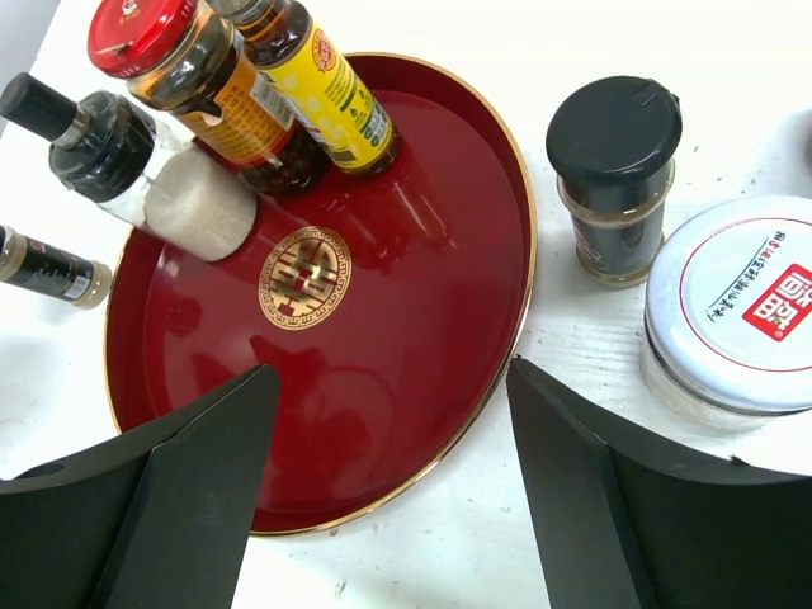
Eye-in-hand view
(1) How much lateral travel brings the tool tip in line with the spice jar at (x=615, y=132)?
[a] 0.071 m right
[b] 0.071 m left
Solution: [a] 0.071 m right
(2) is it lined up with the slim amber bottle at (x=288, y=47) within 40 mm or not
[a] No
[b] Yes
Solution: [a] No
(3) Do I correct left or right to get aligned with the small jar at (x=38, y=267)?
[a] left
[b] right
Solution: [a] left
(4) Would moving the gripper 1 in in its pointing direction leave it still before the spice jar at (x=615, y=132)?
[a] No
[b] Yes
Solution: [b] Yes
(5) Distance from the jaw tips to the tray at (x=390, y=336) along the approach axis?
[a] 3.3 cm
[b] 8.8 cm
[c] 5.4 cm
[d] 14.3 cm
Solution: [b] 8.8 cm
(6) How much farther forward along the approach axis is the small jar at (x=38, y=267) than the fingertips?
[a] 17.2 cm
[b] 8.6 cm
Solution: [a] 17.2 cm
